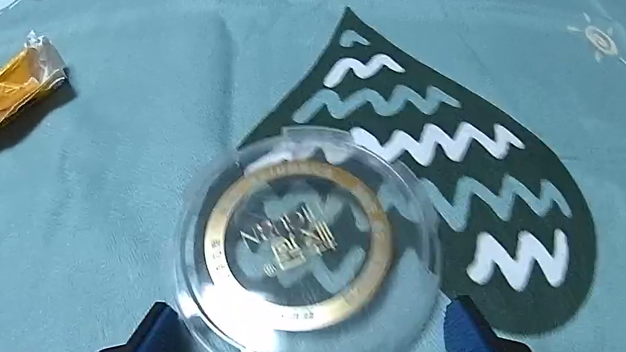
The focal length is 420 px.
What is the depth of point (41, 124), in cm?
17.2
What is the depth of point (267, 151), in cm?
15.8
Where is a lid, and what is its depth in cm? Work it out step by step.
Location: (309, 248)
Edge pixels: (176, 255), (438, 255)
Size in the image = 438 − 176 = 262 px
Physical size ≈ 8.8 cm
Depth = focal length × physical size / size in the image = 420 × 8.8 / 262 = 14.1 cm
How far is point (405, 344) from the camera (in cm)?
11.8
